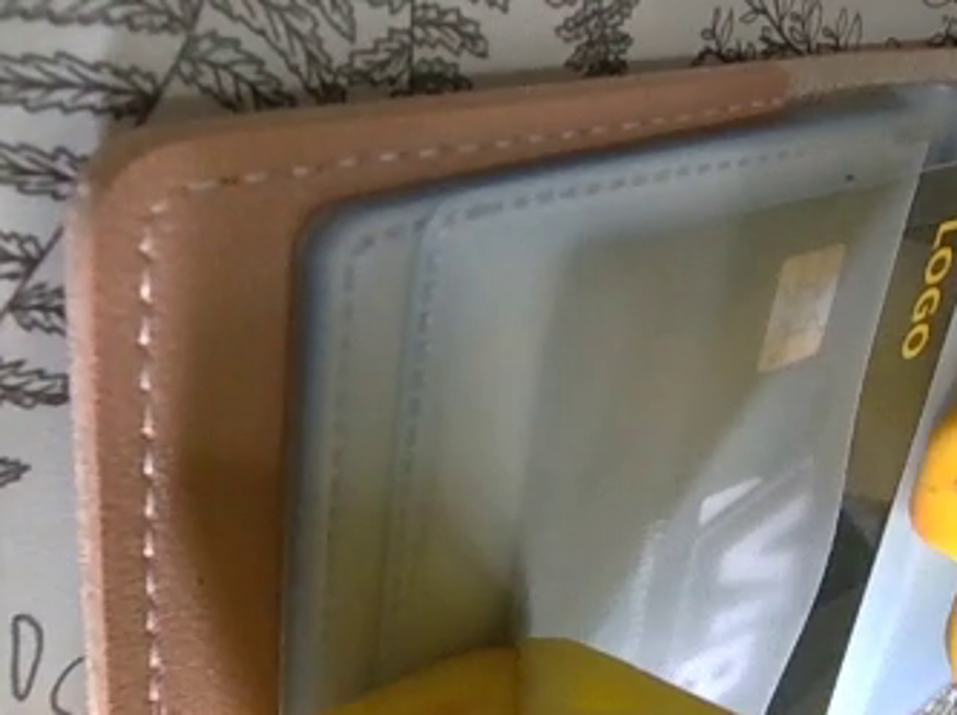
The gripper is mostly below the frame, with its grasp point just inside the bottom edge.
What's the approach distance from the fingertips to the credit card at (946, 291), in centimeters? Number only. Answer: 3.8
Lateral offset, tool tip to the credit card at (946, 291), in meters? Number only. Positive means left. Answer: -0.046
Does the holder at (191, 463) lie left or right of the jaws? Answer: left
